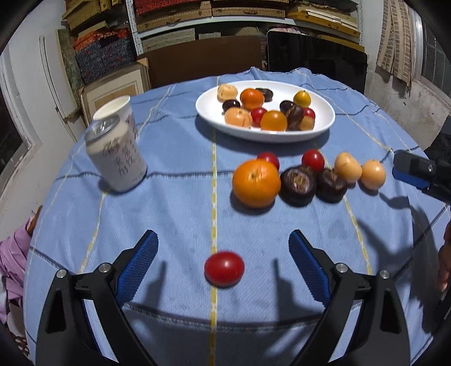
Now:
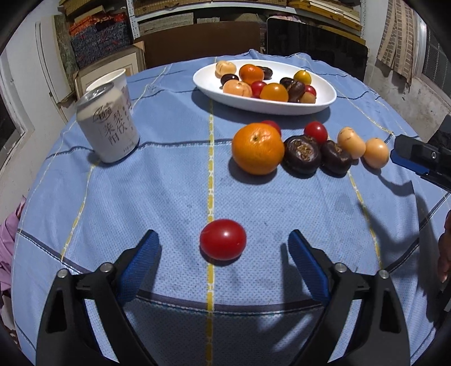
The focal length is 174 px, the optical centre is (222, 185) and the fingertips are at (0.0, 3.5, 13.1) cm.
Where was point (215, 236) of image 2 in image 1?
[218, 265]
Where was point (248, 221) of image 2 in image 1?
[247, 250]
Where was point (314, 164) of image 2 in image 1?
[309, 194]
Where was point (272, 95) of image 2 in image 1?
[272, 124]
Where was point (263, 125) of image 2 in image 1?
[261, 162]
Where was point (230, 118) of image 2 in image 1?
[232, 147]
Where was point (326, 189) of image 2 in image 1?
[321, 217]
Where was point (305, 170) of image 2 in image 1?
[301, 200]
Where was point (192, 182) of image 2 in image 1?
[197, 213]
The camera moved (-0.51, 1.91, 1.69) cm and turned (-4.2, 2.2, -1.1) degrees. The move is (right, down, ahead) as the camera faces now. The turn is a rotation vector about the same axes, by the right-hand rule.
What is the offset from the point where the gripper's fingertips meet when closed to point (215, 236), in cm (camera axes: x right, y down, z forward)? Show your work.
Same point in image 1: (218, 265)
Lens distortion: too large to triangulate
Depth by eye ≈ 10.6 cm
Right of the camera = (x − centre x) × depth ÷ focal length = (215 − 222) × 10.6 ÷ 174 = -0.4 cm
Down from the camera = (y − centre y) × depth ÷ focal length = (236 − 185) × 10.6 ÷ 174 = 3.1 cm
From the fingertips = (right, down, depth) − fingertips = (-0.4, 3.1, 10.6) − (0.0, 3.5, 13.1) = (-0.4, -0.4, -2.5) cm
If I closed now, would that point be between the fingertips? yes
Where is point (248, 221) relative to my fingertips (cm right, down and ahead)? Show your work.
Same point in image 1: (247, 250)
Lens distortion: too large to triangulate
Depth by eye ≈ 13.7 cm
Right of the camera = (x − centre x) × depth ÷ focal length = (248 − 222) × 13.7 ÷ 174 = 2.0 cm
Down from the camera = (y − centre y) × depth ÷ focal length = (221 − 185) × 13.7 ÷ 174 = 2.8 cm
From the fingertips = (right, down, depth) − fingertips = (2.0, 2.8, 13.7) − (0.0, 3.5, 13.1) = (2.0, -0.7, 0.6) cm
If I closed now, would that point be between the fingertips? maybe
